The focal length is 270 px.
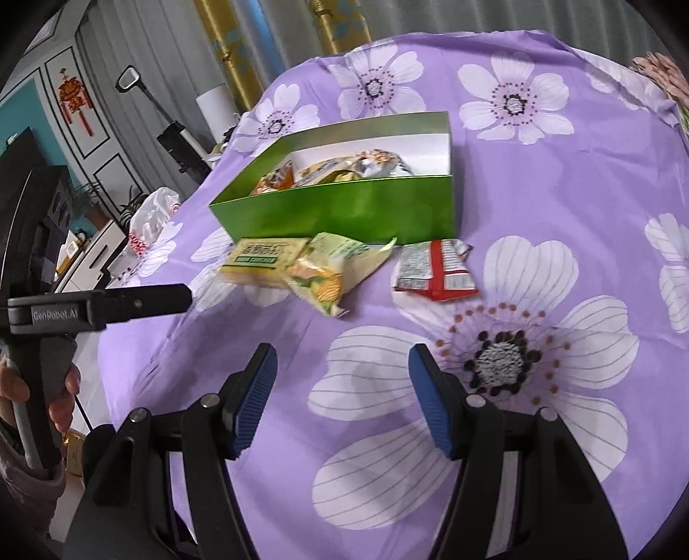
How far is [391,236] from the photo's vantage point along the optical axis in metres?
0.238

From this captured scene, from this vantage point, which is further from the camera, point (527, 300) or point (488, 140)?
point (488, 140)

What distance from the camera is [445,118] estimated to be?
29.2 cm

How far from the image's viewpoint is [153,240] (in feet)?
2.302

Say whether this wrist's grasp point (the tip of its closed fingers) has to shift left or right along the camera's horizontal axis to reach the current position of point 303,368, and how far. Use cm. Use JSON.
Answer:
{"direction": "left", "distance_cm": 3.3}

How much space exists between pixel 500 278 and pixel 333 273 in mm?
133

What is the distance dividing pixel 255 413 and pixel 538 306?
0.641 ft

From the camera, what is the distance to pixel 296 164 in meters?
0.428

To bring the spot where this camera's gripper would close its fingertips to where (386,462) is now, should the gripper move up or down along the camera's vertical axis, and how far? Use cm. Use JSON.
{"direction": "down", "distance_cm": 6.8}

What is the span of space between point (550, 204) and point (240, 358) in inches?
13.76

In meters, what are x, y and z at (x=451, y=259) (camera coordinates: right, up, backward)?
(0.081, 0.017, -0.191)

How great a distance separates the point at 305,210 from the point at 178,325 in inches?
7.66

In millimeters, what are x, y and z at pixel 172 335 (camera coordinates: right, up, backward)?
(-198, -61, -248)

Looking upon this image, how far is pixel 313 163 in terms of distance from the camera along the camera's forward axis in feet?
1.371

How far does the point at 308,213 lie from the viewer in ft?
0.805

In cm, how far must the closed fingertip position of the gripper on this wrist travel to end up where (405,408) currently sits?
5.7

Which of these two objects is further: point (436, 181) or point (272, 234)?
point (272, 234)

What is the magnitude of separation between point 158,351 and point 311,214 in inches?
9.01

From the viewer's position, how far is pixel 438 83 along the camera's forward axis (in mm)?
401

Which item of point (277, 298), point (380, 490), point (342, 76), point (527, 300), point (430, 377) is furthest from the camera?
point (342, 76)

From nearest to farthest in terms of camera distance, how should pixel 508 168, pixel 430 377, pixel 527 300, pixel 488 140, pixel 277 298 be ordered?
pixel 430 377
pixel 527 300
pixel 277 298
pixel 508 168
pixel 488 140

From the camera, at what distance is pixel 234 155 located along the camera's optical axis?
563 millimetres

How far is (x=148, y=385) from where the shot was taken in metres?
0.203

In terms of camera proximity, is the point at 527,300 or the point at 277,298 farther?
the point at 277,298

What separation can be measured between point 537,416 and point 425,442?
84 mm

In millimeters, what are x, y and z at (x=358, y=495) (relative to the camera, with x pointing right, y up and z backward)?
(7, -122, -114)

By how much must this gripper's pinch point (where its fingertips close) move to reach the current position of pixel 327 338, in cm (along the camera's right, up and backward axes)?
(-1.5, -0.7, -6.9)
